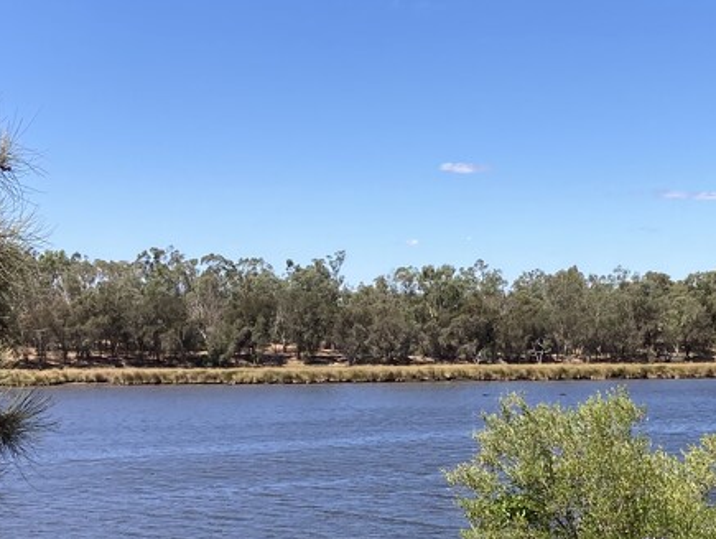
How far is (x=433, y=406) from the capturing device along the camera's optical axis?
70.0 meters

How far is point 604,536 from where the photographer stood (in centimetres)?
1024

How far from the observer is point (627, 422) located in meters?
10.8

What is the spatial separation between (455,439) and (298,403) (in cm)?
3046

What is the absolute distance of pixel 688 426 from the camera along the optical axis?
45185 millimetres

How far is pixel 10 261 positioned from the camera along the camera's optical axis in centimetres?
729

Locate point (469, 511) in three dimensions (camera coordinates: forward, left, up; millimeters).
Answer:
(11164, -1175, -2539)

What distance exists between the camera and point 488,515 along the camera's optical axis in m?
11.0

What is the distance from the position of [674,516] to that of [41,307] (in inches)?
236

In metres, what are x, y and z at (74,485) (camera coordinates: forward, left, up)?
(36.50, 9.19, -7.15)

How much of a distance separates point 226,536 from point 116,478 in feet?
41.7

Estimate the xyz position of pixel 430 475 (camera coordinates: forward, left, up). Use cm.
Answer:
(3528, -240, -679)

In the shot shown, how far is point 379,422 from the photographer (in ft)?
192

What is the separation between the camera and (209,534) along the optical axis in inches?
1053

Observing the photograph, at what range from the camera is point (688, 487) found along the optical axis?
1027 cm
